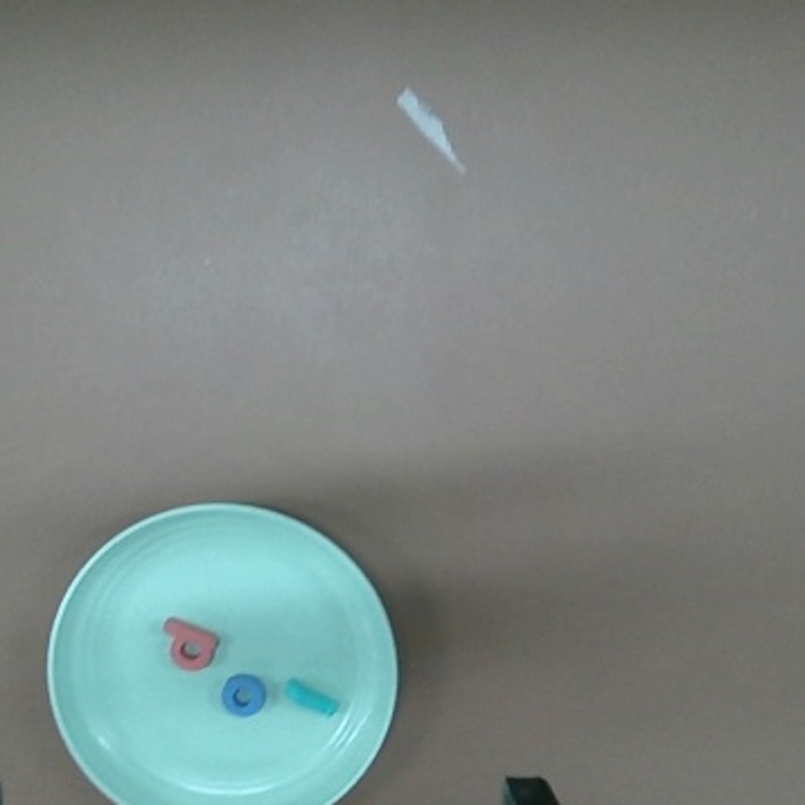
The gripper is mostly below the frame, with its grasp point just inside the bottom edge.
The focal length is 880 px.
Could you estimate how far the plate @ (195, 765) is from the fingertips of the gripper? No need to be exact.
Roughly 38 centimetres.
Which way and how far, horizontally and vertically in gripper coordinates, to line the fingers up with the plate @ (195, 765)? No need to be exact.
Left: 6 centimetres / down: 15 centimetres.
